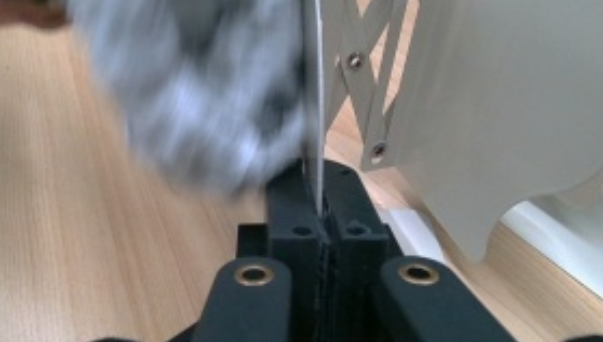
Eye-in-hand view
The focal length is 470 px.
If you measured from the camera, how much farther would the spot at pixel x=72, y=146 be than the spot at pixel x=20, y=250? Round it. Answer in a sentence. Seen from the camera, the spot at pixel x=72, y=146 lies further off than the spot at pixel x=20, y=250 by about 6 cm.
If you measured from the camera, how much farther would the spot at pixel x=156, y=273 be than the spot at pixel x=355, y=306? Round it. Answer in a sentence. Seen from the camera, the spot at pixel x=156, y=273 lies further off than the spot at pixel x=355, y=306 by about 15 cm.
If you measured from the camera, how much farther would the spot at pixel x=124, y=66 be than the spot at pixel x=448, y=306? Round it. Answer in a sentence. Seen from the camera, the spot at pixel x=124, y=66 lies further off than the spot at pixel x=448, y=306 by about 2 cm.
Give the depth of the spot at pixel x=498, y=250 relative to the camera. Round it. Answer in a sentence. The picture puts the spot at pixel x=498, y=250 at a depth of 26 cm.
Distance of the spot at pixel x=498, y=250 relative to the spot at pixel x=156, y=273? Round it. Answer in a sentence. The spot at pixel x=156, y=273 and the spot at pixel x=498, y=250 sit about 18 cm from each other.
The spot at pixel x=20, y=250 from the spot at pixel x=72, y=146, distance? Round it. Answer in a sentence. The real-world distance between the spot at pixel x=20, y=250 and the spot at pixel x=72, y=146 is approximately 9 cm.
